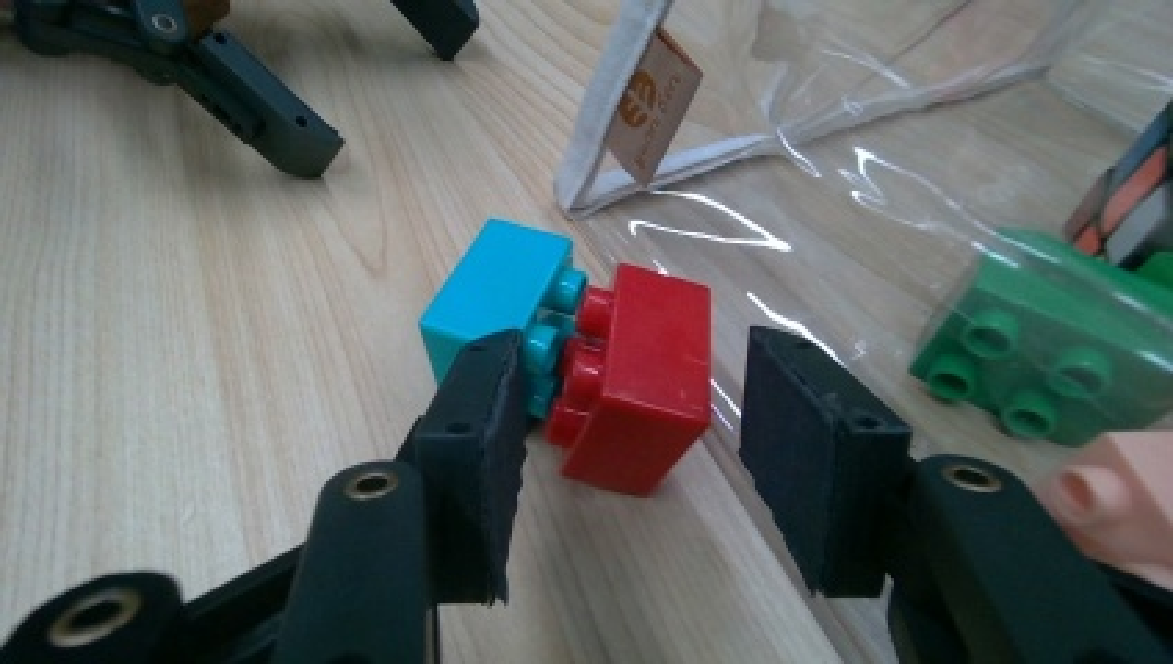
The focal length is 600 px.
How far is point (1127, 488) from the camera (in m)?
0.094
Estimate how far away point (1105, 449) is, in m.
0.097
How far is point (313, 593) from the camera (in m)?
0.049
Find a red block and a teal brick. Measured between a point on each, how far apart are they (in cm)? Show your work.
Red block: at (629, 413), depth ≈ 9.8 cm
Teal brick: at (1049, 341), depth ≈ 11.6 cm
Offset across the image ≈ 8.4 cm
Depth offset = 11.6 - 9.8 = 1.8 cm
Distance = √(offset across the image² + depth offset²) = √(8.4² + 1.8²) = 8.6 cm
